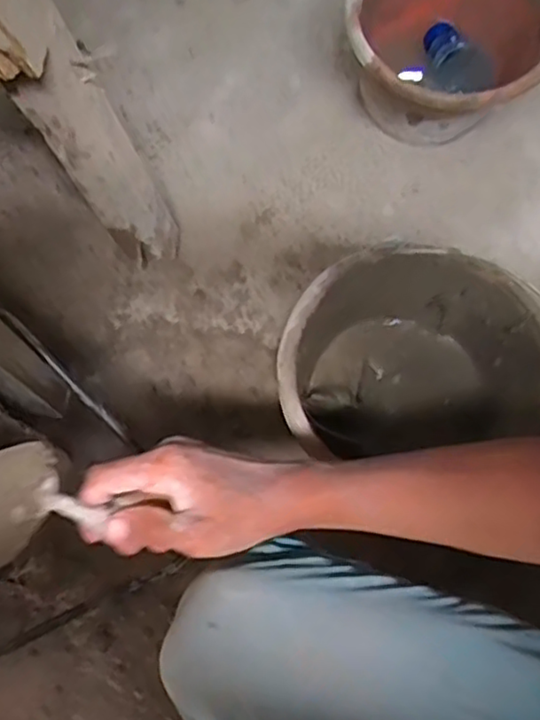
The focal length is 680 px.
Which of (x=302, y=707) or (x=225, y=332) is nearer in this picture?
(x=302, y=707)

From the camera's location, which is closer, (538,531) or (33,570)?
(538,531)

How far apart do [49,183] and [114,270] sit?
0.13 m

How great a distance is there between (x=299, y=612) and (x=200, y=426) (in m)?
0.33

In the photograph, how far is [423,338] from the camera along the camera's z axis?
68.4cm

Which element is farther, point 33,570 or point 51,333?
point 51,333

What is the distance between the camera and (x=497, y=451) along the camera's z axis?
403 mm

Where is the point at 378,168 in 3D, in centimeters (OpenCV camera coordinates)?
(12.6, -22.3, 78.2)

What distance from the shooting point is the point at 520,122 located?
77.1 centimetres

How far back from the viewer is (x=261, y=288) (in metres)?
0.75

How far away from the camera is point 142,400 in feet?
2.34

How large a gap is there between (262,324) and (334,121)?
264mm

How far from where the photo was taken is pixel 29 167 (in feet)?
2.55

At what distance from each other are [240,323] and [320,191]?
0.18 meters

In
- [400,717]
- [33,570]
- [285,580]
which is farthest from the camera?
[33,570]

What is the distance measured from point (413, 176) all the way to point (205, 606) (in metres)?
0.55

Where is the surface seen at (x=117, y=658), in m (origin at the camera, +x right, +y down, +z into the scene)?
(-0.144, 0.281, 0.645)

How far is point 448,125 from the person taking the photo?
2.396ft

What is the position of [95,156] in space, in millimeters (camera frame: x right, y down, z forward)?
(-154, -180, 595)

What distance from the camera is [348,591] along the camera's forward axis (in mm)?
434

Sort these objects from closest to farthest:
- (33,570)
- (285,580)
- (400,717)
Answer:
(400,717), (285,580), (33,570)

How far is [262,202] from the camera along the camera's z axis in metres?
0.78
